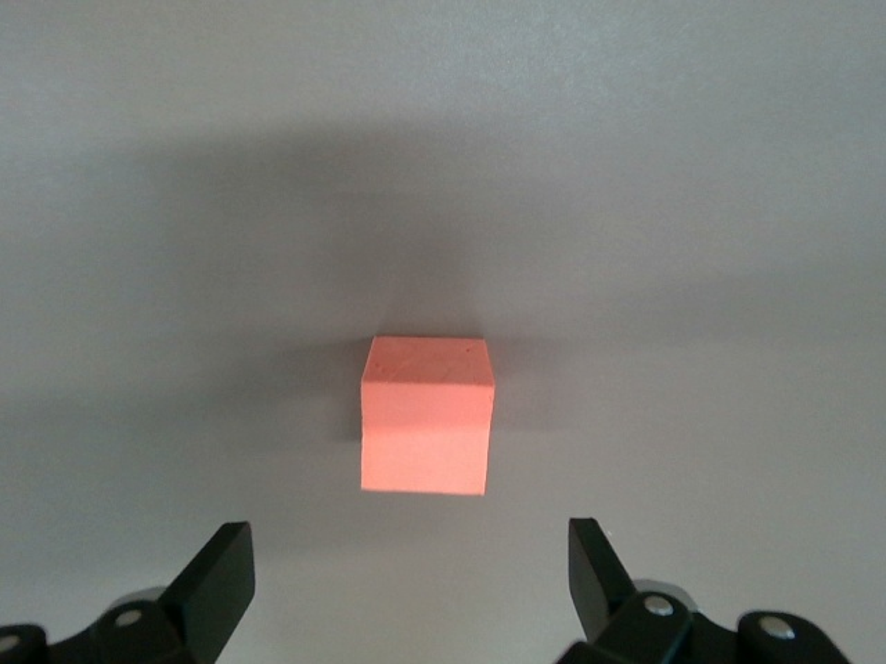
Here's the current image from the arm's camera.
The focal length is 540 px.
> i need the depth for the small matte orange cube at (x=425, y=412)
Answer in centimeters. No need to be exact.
The depth is 25 cm.
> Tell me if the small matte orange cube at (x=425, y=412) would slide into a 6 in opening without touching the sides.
yes
